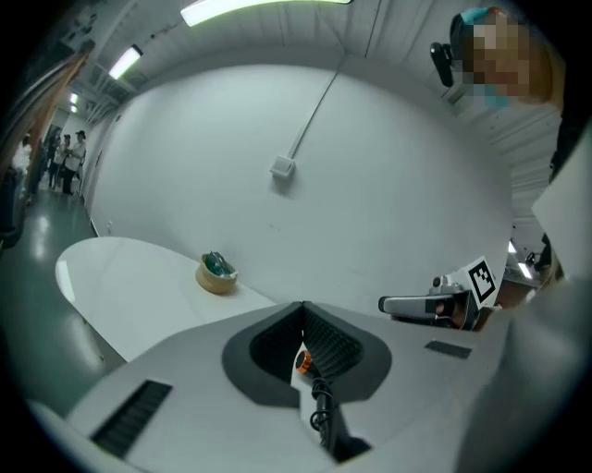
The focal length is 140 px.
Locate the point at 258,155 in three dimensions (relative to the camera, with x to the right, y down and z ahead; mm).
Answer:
(-203, -413, 647)

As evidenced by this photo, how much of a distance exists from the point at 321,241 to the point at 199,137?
1.00 meters

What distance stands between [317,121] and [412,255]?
0.86 m

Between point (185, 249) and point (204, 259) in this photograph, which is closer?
point (204, 259)

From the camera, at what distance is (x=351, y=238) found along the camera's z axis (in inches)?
24.12

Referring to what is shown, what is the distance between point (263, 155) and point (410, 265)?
3.069ft

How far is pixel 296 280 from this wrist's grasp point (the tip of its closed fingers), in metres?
0.54

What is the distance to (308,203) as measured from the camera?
2.056 feet

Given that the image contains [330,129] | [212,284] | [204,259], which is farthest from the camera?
[330,129]

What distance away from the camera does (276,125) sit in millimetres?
642

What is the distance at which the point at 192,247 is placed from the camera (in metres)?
0.67

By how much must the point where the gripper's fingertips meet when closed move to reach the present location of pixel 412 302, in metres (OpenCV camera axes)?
(0.149, 0.039, 0.039)

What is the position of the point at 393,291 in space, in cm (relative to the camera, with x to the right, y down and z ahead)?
(47.8, 28.1, 59.1)

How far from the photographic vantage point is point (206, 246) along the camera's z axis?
66.1 centimetres

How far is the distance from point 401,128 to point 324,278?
3.189ft

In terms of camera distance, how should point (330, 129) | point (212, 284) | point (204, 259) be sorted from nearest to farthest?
point (212, 284) → point (204, 259) → point (330, 129)

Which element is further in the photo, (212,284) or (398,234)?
(398,234)

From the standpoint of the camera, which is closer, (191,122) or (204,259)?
(204,259)

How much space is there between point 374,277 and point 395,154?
65.6 centimetres

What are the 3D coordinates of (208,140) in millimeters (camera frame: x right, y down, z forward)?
(-550, -586, 675)

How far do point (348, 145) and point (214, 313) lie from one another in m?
0.93

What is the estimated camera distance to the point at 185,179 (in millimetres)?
680

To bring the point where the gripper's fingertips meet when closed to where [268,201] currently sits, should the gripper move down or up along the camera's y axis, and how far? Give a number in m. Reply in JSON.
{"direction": "up", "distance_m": 0.213}

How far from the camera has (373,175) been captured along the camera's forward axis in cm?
60.6

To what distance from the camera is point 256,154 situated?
2.125 feet

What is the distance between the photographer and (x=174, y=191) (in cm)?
68.5

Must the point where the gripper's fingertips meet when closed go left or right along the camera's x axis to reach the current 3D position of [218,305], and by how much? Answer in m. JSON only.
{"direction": "left", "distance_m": 0.294}
